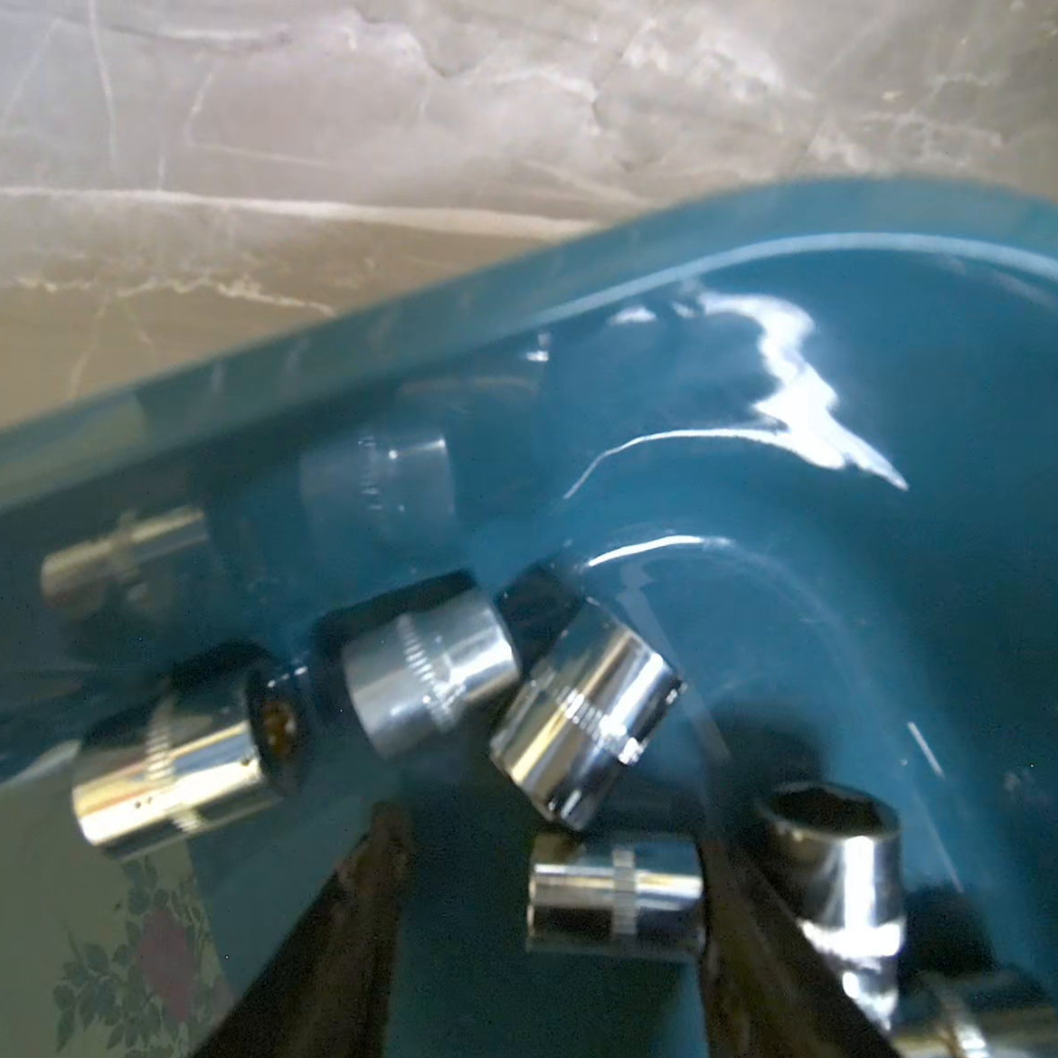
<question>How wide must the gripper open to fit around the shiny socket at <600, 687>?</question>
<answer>26 mm</answer>
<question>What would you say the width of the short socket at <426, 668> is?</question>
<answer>23 mm</answer>
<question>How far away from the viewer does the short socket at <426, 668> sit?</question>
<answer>85 mm</answer>
